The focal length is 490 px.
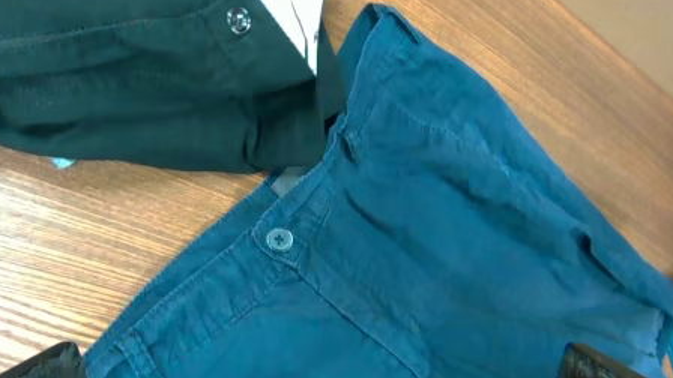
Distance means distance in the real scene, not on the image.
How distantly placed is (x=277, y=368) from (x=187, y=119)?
0.555 feet

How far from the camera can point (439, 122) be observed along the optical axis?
0.418 meters

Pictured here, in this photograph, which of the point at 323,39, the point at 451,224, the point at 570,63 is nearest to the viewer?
the point at 323,39

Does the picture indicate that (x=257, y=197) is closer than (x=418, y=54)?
Yes

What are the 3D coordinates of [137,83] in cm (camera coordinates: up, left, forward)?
(5.4, 10.2, 24.7)

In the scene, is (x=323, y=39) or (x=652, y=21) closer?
(x=323, y=39)

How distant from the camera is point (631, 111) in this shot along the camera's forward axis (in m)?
0.621

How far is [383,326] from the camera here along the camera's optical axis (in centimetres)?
36.2

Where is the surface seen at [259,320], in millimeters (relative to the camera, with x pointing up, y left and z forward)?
(-86, 51, 318)

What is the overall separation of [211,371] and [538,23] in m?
0.506

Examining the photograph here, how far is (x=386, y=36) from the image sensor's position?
1.346ft

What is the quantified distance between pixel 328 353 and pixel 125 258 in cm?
14.9

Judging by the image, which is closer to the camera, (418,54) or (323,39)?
(323,39)

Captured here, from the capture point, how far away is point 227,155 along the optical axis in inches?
11.99

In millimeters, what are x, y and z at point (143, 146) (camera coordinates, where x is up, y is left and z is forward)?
(24, 107, 268)

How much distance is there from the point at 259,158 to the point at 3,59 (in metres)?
0.151

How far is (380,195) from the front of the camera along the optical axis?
0.384 meters

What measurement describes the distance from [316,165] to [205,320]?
0.129m

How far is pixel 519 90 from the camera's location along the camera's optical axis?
0.514 metres

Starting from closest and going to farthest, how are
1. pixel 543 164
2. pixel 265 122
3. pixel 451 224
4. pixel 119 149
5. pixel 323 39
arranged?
pixel 119 149, pixel 265 122, pixel 323 39, pixel 451 224, pixel 543 164

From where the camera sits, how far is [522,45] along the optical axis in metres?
0.535

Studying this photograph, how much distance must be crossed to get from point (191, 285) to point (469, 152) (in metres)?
0.252

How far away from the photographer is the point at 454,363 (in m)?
0.383
